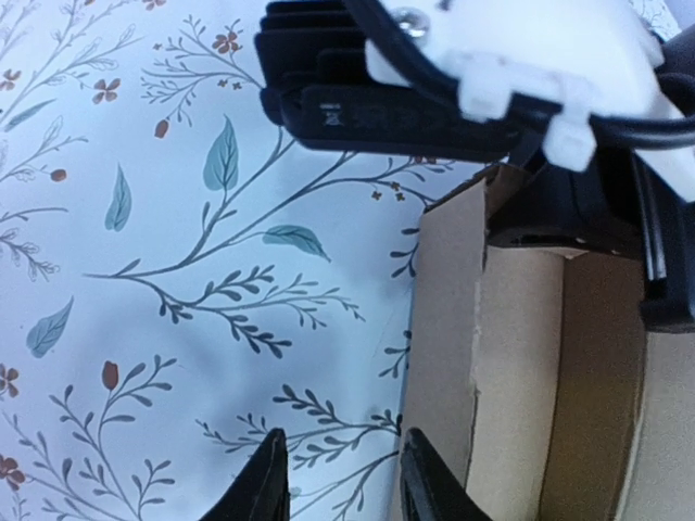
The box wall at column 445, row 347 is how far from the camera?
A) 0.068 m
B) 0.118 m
B
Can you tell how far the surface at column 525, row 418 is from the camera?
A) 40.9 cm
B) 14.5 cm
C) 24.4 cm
B
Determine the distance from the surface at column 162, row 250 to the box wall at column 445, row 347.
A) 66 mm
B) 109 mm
B
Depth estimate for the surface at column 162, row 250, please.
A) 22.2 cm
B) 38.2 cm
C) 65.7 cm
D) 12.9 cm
D
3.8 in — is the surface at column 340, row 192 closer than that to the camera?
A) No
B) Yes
A
